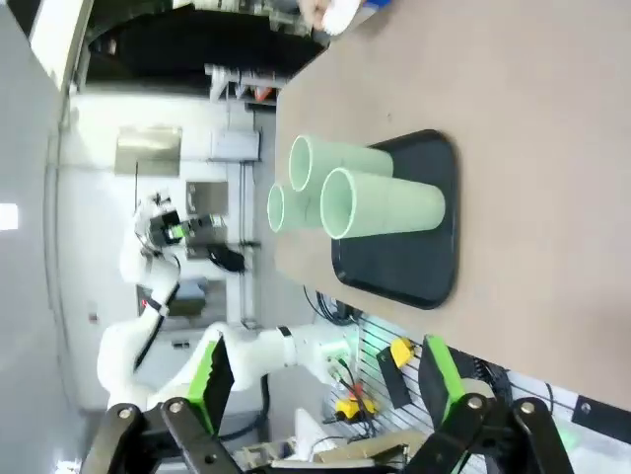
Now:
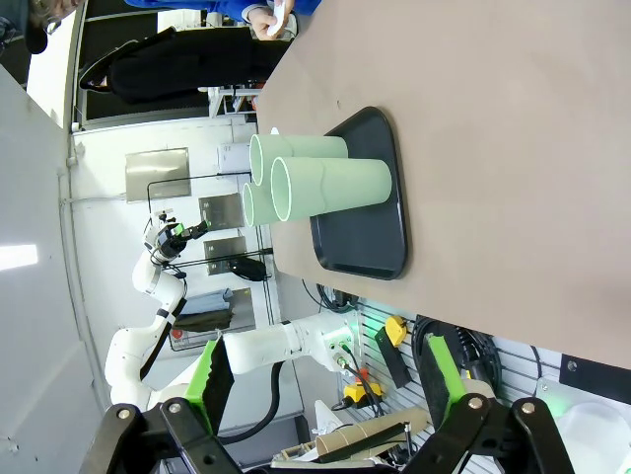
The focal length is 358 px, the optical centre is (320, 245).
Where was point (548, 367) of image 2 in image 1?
[562, 407]
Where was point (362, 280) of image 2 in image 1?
[387, 303]
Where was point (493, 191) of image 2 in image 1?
[562, 243]
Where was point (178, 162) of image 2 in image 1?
[171, 142]
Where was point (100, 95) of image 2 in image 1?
[102, 61]
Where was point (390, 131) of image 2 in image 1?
[453, 159]
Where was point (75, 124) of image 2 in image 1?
[73, 88]
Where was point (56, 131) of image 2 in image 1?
[54, 93]
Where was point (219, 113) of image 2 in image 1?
[220, 98]
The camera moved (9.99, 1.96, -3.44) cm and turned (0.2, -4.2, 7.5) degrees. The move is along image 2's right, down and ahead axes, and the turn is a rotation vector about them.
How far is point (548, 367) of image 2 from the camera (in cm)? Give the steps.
Match in image 1: (562, 407)
Lens distortion: too large to triangulate
Estimated depth ≈ 42.8 cm
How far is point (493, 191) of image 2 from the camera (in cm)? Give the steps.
Match in image 1: (562, 243)
Lens distortion: too large to triangulate
Estimated depth ≈ 33.5 cm
